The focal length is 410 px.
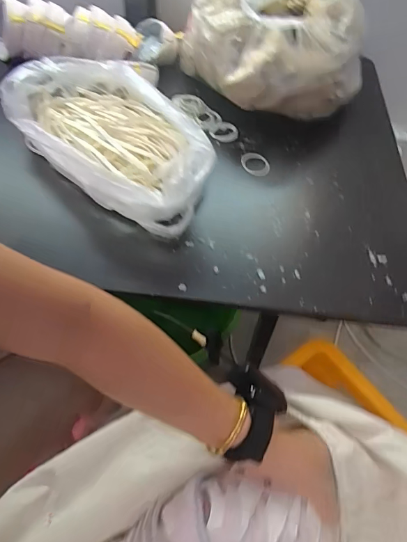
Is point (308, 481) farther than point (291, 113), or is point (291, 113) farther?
point (291, 113)

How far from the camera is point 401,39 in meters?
1.000

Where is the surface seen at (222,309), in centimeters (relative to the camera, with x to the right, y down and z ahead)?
(2.3, 4.5, 49.0)

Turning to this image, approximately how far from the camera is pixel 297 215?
1.940ft

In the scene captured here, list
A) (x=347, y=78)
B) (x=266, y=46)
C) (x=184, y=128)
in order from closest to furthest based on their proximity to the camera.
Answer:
1. (x=184, y=128)
2. (x=266, y=46)
3. (x=347, y=78)

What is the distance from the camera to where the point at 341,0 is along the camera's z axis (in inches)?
25.79

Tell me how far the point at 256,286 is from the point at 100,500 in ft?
0.981

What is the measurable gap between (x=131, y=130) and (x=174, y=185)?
15.4cm

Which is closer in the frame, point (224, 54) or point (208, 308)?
point (208, 308)

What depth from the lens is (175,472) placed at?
0.474 m

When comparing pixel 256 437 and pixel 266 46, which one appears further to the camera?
pixel 266 46

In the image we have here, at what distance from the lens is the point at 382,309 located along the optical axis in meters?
0.507

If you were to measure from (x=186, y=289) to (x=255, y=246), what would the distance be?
11.1cm

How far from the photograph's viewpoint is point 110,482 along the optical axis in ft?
1.567

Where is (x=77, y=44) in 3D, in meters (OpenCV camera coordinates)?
(-0.223, -0.402, 0.704)

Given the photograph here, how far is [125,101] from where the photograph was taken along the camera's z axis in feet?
2.053

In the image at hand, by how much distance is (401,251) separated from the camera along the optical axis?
552 mm

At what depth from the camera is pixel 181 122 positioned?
0.545 m

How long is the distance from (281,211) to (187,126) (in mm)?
182

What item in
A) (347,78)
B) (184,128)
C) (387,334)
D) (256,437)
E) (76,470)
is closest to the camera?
(256,437)

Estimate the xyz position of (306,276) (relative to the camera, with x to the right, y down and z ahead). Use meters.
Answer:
(0.133, 0.007, 0.527)

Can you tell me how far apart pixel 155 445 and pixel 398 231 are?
424 millimetres

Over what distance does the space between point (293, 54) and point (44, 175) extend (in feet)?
1.409
